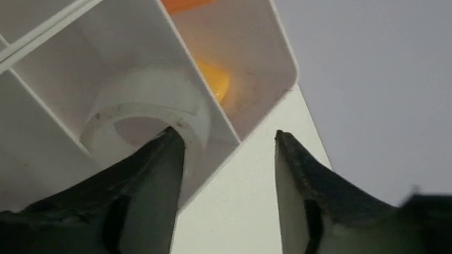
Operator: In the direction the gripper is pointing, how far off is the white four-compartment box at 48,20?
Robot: 1.3cm
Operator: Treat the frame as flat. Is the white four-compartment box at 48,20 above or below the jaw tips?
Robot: above
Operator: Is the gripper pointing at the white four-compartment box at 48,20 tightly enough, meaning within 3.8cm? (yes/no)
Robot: no
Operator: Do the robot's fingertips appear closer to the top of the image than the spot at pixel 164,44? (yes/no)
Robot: no
